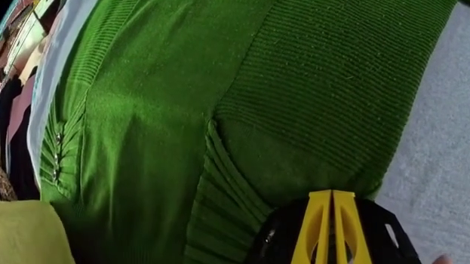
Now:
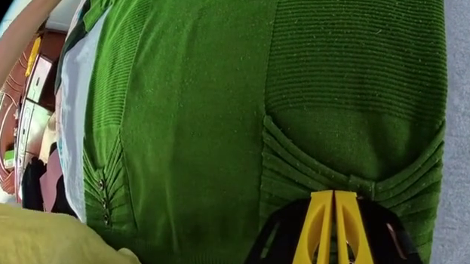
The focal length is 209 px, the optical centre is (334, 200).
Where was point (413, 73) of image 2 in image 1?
[367, 128]
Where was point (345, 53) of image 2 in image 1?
[308, 89]
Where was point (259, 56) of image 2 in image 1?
[229, 65]
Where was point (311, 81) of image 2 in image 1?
[267, 107]
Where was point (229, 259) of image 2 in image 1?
[152, 250]
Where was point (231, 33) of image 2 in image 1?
[214, 31]
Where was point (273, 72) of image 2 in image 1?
[236, 86]
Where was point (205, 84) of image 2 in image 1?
[174, 74]
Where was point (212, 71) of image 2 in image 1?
[184, 64]
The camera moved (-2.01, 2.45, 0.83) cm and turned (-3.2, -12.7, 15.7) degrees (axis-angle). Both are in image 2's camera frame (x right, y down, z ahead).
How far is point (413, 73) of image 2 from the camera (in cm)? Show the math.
Match in image 1: (367, 128)
Lens distortion: too large to triangulate
Depth: about 14.3 cm
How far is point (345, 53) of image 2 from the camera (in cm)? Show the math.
Match in image 1: (308, 89)
Lens distortion: too large to triangulate
Depth: about 14.3 cm
